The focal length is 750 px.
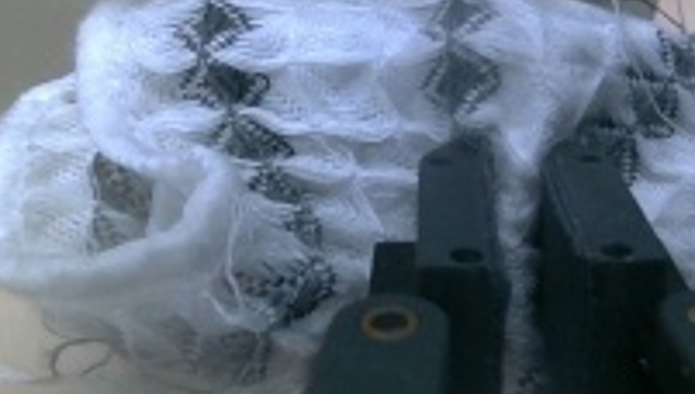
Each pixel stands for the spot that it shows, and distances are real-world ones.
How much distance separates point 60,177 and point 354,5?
0.176 ft

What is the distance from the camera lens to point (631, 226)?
0.083 metres

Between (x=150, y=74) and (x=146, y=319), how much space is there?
38 mm

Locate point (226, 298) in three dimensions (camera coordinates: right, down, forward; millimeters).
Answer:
(-15, 13, 102)

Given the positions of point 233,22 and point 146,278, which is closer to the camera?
point 146,278

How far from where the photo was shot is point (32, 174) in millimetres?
113

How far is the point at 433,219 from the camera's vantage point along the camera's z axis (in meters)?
0.087

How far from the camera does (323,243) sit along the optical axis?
0.338 feet

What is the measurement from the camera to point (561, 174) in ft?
0.318

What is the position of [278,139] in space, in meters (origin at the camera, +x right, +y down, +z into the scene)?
(-0.009, -0.008, 0.108)

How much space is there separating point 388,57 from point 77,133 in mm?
47

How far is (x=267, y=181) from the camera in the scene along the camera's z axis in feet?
0.346

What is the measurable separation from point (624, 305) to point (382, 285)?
2.6 centimetres

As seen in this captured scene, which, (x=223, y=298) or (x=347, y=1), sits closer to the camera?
(x=223, y=298)

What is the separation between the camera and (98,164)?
0.366 ft

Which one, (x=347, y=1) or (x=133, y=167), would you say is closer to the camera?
(x=133, y=167)

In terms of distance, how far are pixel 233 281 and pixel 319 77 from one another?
0.107 ft

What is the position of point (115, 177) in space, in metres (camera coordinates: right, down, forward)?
(-0.032, -0.003, 0.109)

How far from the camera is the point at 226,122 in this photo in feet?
0.363

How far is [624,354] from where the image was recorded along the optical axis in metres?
0.078

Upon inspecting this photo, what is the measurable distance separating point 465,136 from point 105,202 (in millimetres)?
52
